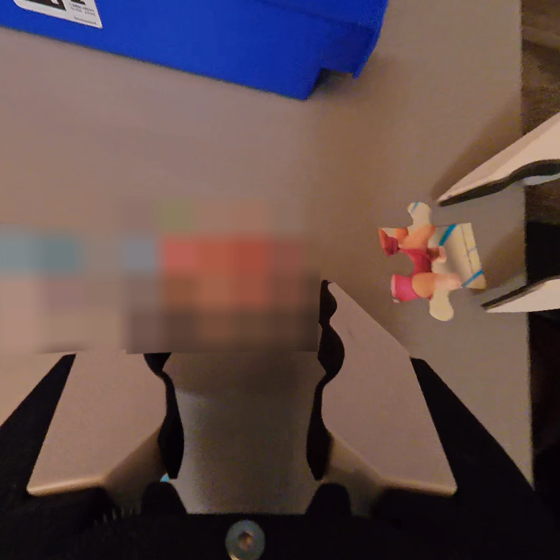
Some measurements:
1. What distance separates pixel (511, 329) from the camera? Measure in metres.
0.20 m.
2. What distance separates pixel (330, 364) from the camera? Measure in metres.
0.11 m.
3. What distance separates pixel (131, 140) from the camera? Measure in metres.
0.18 m.
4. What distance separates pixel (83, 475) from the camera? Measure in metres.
0.06 m.
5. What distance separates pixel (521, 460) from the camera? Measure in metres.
0.18 m.
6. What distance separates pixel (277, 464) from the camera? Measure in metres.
0.15 m.
